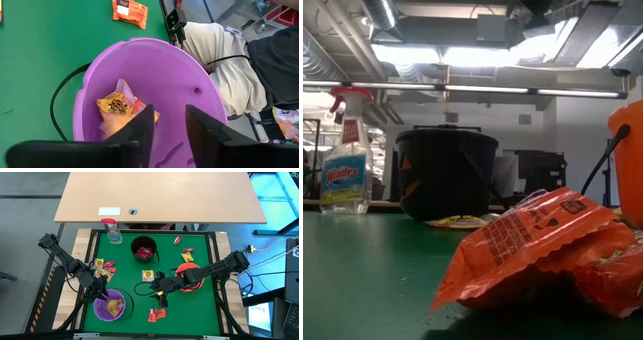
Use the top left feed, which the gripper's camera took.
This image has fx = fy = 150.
Question: I want to know how far the point at (181, 56) is from the yellow packet at (119, 105).
Options: 0.038 metres | 0.021 metres | 0.068 metres | 0.121 metres
Answer: 0.121 metres

Question: I want to know how far the point at (123, 46) is from the point at (13, 25).
Options: 0.946 metres | 0.211 metres | 0.348 metres | 0.574 metres
Answer: 0.211 metres

Question: I want to know how far the point at (285, 95) is from the point at (162, 158).
Options: 0.379 metres | 0.720 metres | 1.367 metres
Answer: 0.720 metres

